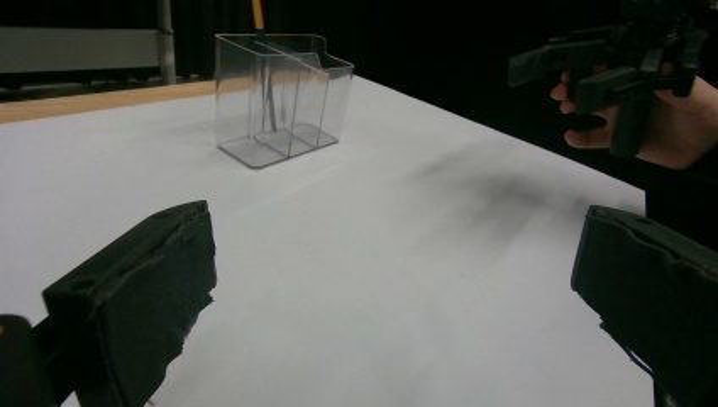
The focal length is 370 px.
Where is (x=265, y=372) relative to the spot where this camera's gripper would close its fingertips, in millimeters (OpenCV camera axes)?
(-55, 74, 65)

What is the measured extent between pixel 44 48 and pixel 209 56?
1.086 metres

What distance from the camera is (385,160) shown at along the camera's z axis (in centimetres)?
40.7

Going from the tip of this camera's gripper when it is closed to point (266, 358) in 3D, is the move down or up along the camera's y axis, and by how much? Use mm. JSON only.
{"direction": "down", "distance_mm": 70}

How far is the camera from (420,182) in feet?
1.246

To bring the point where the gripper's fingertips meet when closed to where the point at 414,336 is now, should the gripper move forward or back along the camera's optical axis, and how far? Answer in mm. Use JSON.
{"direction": "forward", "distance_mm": 101}

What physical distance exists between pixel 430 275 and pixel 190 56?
96.00 inches

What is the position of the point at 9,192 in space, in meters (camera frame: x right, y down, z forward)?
(-0.235, -0.008, 0.245)

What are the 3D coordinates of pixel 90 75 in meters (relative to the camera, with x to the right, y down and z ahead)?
(-1.369, -0.654, 1.858)

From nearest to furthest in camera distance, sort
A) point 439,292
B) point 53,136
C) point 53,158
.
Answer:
point 439,292 < point 53,158 < point 53,136

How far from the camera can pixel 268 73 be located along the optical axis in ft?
0.961

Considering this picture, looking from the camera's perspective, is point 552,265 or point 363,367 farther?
point 552,265

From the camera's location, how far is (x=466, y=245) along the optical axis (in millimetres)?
305

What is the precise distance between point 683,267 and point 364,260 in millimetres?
209

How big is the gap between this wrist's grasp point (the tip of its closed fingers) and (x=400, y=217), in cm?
20.6

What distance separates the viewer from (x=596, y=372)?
22.2cm

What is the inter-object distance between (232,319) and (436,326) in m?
0.119

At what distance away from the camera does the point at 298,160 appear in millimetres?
367

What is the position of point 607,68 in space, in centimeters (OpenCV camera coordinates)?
(21.5, -11.7, 31.5)

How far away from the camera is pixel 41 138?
307 millimetres

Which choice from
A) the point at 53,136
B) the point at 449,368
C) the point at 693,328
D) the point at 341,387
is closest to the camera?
the point at 693,328

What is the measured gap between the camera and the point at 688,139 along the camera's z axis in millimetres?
318

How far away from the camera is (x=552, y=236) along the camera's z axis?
34.5 centimetres

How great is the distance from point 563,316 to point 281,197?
0.229 m

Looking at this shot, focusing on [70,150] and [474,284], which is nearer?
[474,284]

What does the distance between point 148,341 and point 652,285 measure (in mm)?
94

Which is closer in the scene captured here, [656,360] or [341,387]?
[656,360]
